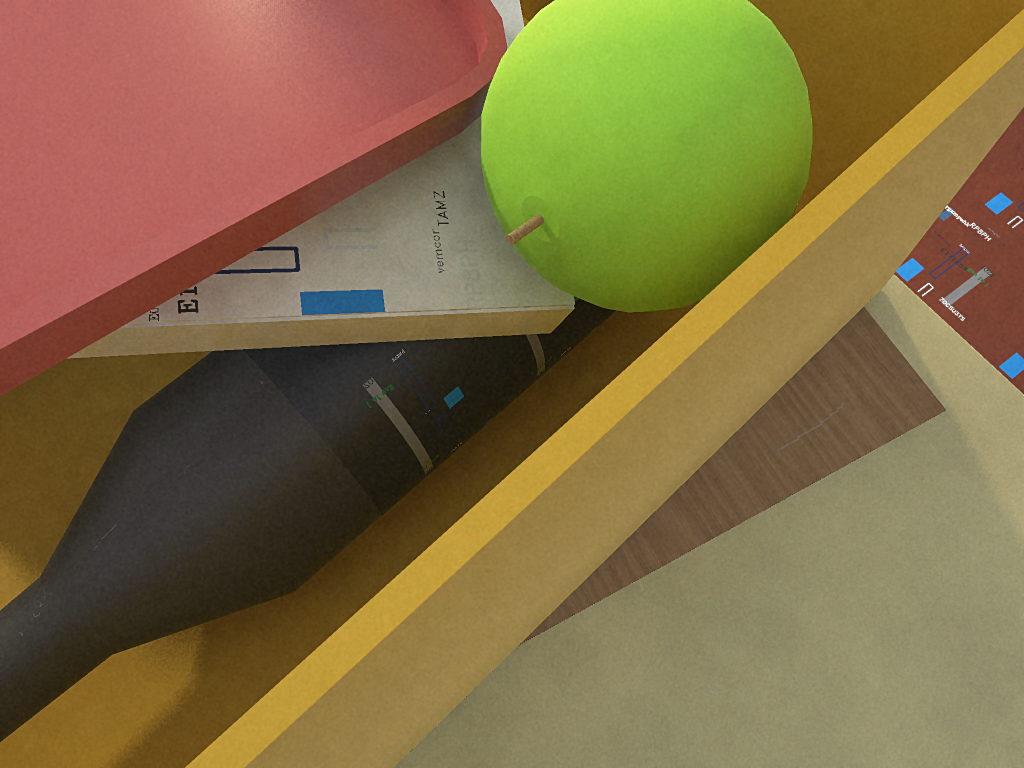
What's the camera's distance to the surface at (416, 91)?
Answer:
Close to 22.1 cm.
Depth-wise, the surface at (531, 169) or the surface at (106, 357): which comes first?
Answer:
Going with the surface at (531, 169).
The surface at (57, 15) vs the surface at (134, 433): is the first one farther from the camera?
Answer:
no
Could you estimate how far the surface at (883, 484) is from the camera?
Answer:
It's 30.5 cm away.
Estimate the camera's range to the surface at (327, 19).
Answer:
It's roughly 22.8 cm from the lens.
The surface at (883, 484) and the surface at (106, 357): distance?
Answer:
Somewhere around 30.2 cm.
